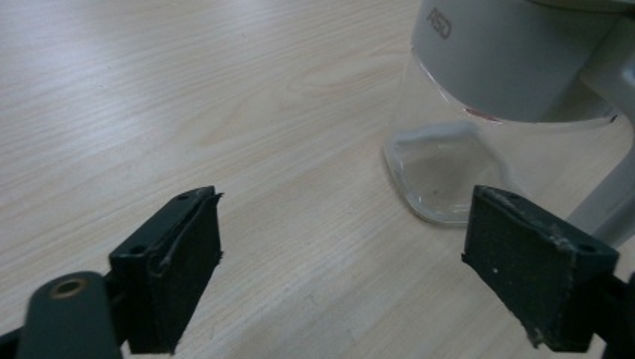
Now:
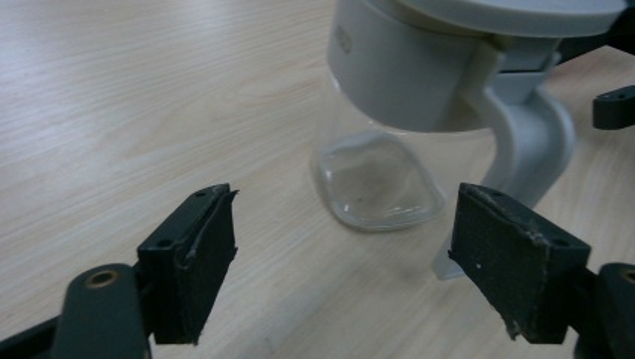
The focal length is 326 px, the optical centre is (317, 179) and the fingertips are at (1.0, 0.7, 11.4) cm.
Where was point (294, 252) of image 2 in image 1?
[370, 244]
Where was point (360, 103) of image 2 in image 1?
[454, 91]
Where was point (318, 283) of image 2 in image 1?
[396, 277]
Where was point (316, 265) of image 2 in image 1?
[394, 259]
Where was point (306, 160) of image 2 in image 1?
[376, 151]
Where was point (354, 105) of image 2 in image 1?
[447, 93]
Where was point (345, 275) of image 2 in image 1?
[424, 271]
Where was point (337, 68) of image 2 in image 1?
[427, 54]
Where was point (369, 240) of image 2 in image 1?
[446, 235]
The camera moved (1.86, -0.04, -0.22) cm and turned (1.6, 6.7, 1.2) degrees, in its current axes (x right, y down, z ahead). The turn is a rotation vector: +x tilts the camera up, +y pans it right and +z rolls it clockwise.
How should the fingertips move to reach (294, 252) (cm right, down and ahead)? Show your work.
In image 1: (370, 244)
Lens distortion: small
Corrected for the turn = (370, 244) rotated by (-1.6, -6.7, -1.2) degrees = (333, 252)
Disparity in x = 333 - 294 = 39 px
Pixels from centre = 333 - 317 = 16 px
Depth = (focal length * move right - pixels from centre * move ahead) / disparity = (326 * 1.86 - 16 * (-0.22)) / 39 = (606.36 - (-3.52)) / 39 = 609.88 / 39 = 15.6 cm
Right of the camera = (x - centre x) * depth / focal length = (294 - 317) * 15.6 / 326 = -1.1 cm
Down from the camera = (y - centre y) * depth / focal length = (252 - 179) * 15.6 / 326 = 3.5 cm
Offset = (right, down, depth) - fingertips = (-1.1, 3.5, 15.6) - (1.0, 0.7, 11.4) = (-2.1, 2.8, 4.2) cm
Would closing now pinch that exact spot? no
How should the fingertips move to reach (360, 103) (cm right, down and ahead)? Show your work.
In image 1: (454, 91)
Lens distortion: small
Corrected for the turn = (454, 91) rotated by (-1.6, -6.7, -1.2) degrees = (409, 102)
Disparity in x = 409 - 360 = 49 px
Pixels from centre = 409 - 317 = 92 px
Depth = (focal length * move right - pixels from centre * move ahead) / disparity = (326 * 1.86 - 92 * (-0.22)) / 49 = (606.36 - (-20.24)) / 49 = 626.6 / 49 = 12.8 cm
Right of the camera = (x - centre x) * depth / focal length = (360 - 317) * 12.8 / 326 = 1.7 cm
Down from the camera = (y - centre y) * depth / focal length = (103 - 179) * 12.8 / 326 = -3.0 cm
Offset = (right, down, depth) - fingertips = (1.7, -3.0, 12.8) - (1.0, 0.7, 11.4) = (0.7, -3.7, 1.4) cm
Would closing now pinch that exact spot? no
